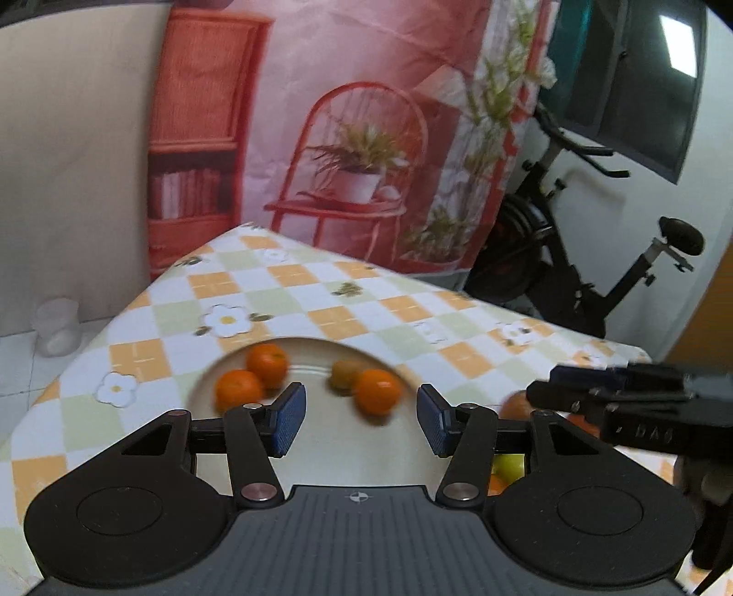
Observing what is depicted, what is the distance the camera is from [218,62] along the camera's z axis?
19.56 inches

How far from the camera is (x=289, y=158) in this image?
2.390 feet

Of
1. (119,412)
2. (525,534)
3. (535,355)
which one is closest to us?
(525,534)

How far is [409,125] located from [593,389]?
2.915ft

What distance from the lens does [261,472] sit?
0.067 metres

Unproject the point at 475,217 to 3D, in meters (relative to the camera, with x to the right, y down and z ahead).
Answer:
(0.452, -0.363, 1.256)

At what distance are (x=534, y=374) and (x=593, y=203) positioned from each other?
133.6 cm

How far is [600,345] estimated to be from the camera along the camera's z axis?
1.746ft

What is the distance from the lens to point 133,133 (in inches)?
26.96

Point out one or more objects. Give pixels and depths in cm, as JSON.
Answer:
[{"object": "reddish fruit", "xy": [515, 406], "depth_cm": 26.5}, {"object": "plate", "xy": [320, 445], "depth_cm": 24.6}]

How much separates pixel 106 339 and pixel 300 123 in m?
0.625

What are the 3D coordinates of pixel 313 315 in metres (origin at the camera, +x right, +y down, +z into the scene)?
(-0.054, 0.006, 0.394)

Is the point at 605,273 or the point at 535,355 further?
the point at 605,273

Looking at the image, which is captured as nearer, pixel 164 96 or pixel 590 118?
pixel 164 96

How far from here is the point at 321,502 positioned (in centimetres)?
5.8

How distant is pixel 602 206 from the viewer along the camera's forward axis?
1.226 m

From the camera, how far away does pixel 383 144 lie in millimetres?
846

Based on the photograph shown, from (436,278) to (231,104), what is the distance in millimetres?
1002
